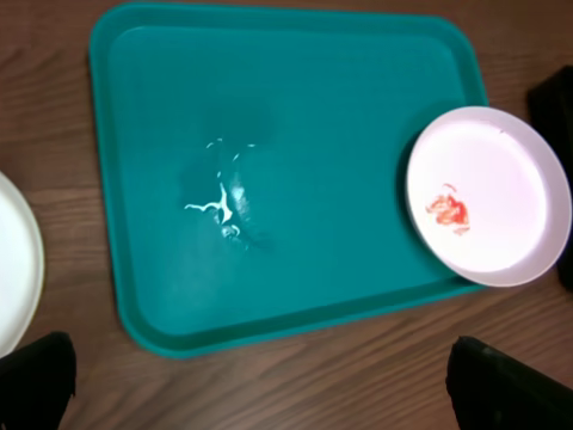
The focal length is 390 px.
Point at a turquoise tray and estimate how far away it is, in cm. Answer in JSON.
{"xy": [266, 105], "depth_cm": 36.9}
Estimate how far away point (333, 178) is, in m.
0.375
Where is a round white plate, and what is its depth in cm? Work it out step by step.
Pixel: (487, 183)
Endpoints: (424, 131), (554, 262)
Span in the image = √((554 − 424)² + (262 − 131)²) = 185 px
True span ≈ 18.7 cm
Depth = focal length × true span / span in the image = 390 × 18.7 / 185 = 39.4 cm
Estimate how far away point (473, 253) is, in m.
0.390
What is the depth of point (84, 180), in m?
0.312
